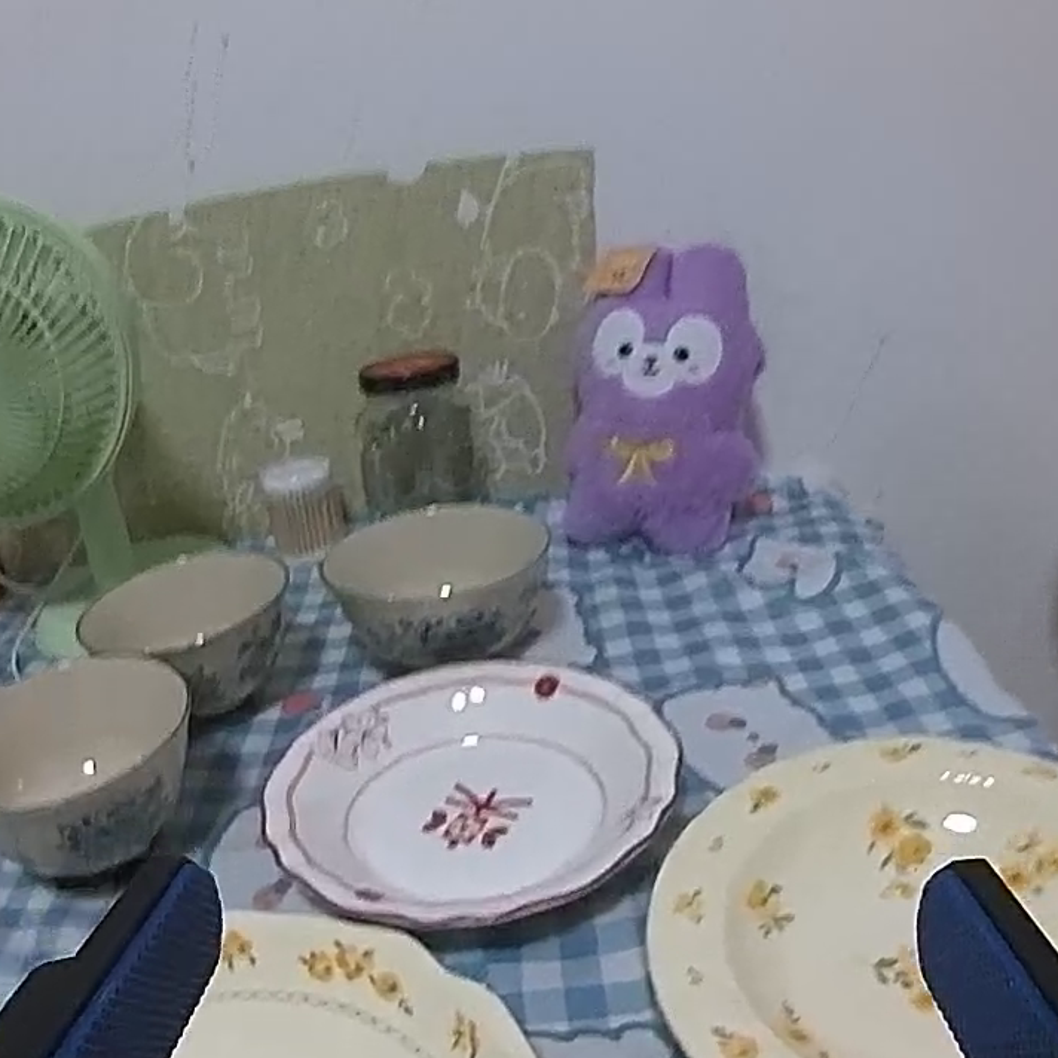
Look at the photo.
If you kept only the pixel columns with index below width / 2, would the part of the round plate at column 785, row 971 still be visible? Answer: No.
Does dragging the round plate at column 785, row 971 leftward take it away from the middle of the image? Answer: No.
